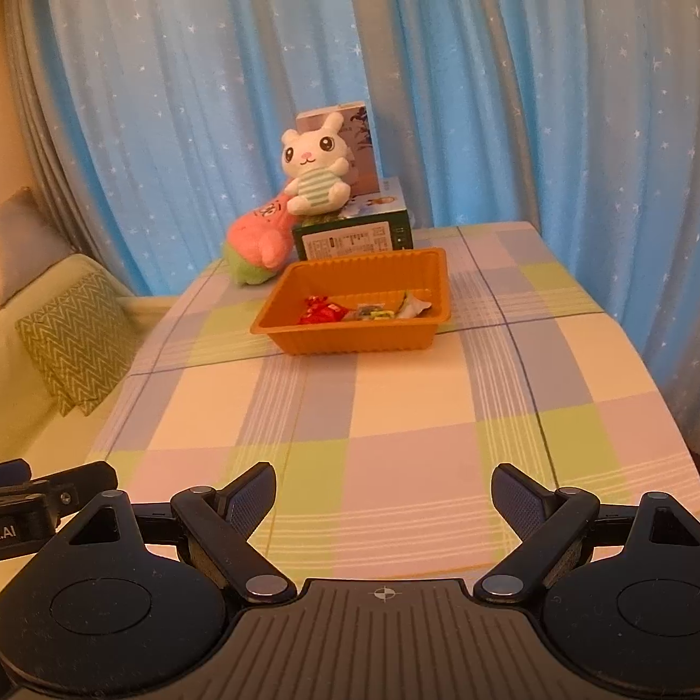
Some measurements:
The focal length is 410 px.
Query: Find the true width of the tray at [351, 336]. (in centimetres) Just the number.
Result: 27.2
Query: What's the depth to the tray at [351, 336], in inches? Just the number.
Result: 20.9
